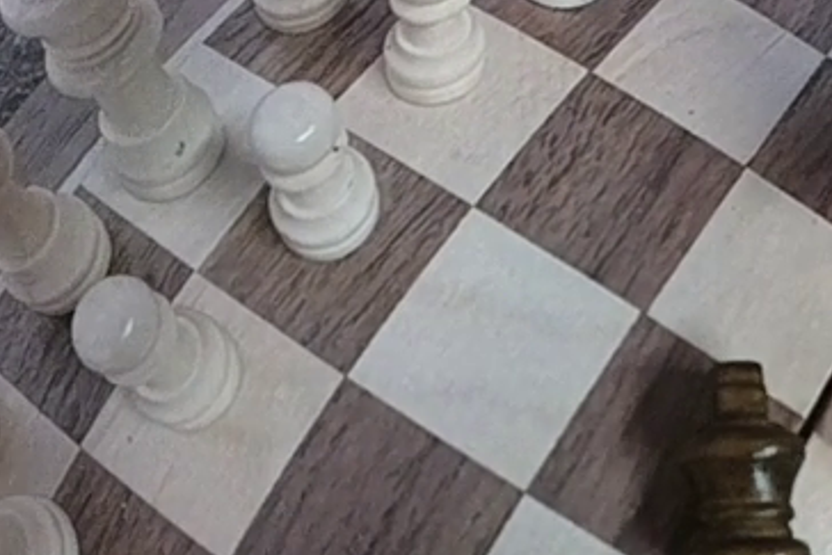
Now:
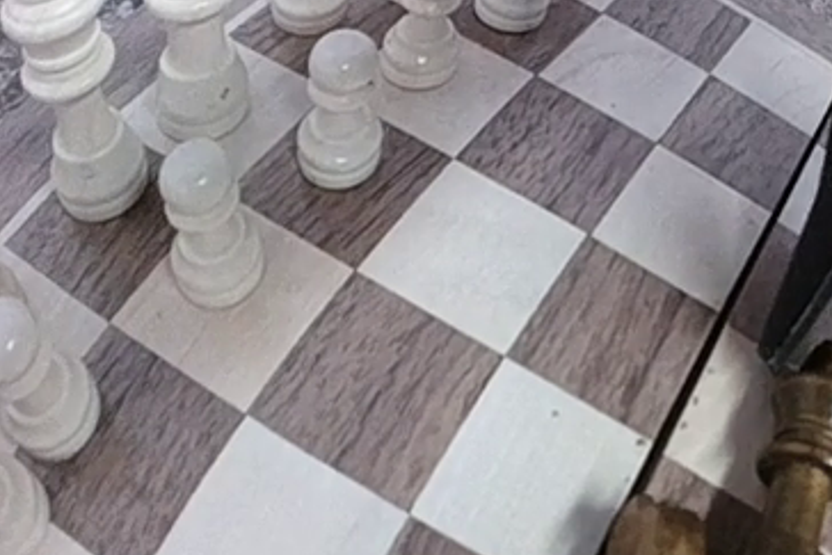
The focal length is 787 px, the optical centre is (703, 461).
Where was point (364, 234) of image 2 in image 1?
[358, 323]
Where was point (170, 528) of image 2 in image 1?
out of view
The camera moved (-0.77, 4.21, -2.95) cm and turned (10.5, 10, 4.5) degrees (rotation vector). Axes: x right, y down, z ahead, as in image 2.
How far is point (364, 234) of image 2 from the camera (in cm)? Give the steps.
In image 1: (358, 323)
Lens distortion: too large to triangulate
Depth by eye ≈ 12.2 cm
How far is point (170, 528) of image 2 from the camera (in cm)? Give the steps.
In image 1: out of view, so can't triangulate
Depth by eye ≈ 9.5 cm
